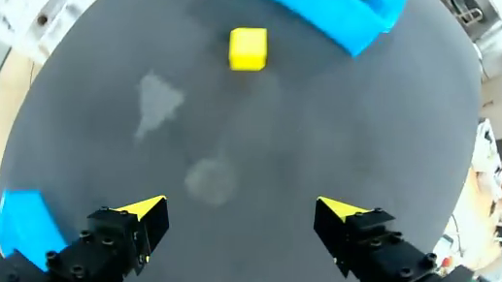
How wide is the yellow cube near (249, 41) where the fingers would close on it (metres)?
0.034
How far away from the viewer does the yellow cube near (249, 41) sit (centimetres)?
18.2
